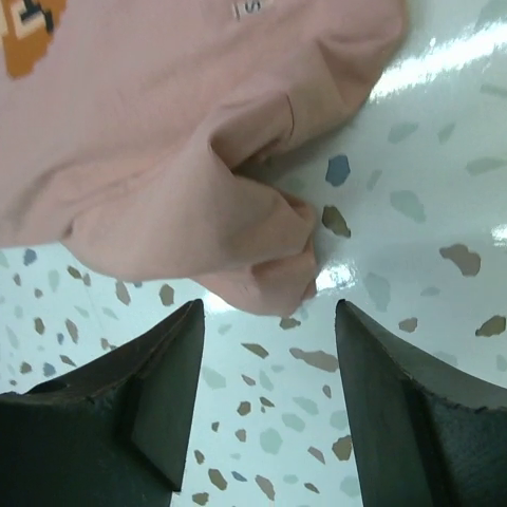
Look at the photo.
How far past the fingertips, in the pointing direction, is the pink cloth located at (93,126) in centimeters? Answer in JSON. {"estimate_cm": 14.0}
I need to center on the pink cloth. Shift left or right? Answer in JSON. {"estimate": "left"}
